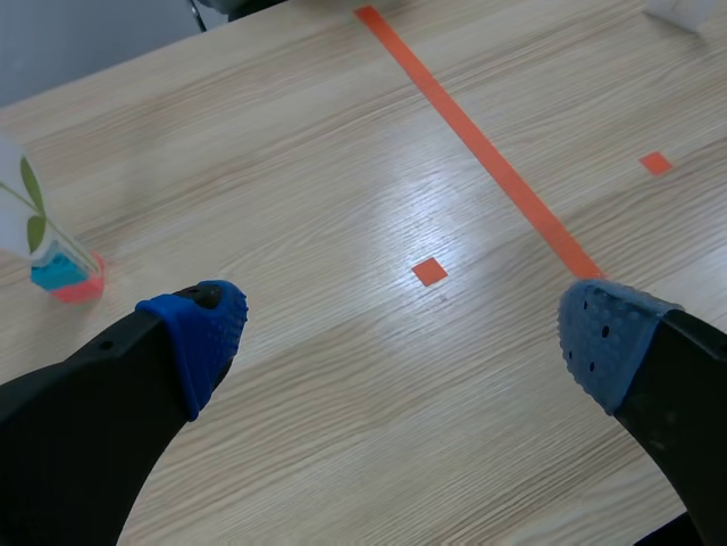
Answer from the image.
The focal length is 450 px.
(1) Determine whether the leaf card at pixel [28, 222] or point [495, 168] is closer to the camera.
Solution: The leaf card at pixel [28, 222].
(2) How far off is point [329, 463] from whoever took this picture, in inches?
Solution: 11.4in.
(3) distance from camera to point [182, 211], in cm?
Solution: 38.8cm.
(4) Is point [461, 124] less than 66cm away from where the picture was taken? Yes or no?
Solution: Yes.
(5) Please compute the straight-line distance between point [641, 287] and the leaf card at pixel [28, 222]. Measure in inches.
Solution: 16.5in.
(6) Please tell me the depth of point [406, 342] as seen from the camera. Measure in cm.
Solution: 31.9cm.
